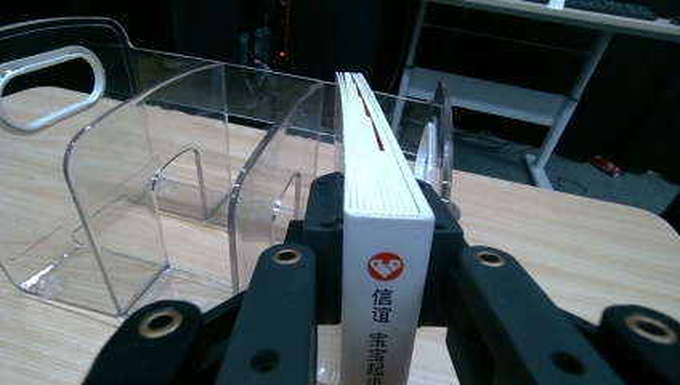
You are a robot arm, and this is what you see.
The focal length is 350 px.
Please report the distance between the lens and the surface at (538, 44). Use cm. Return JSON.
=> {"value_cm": 149.4}
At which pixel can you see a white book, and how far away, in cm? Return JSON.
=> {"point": [384, 241], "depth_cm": 7.0}
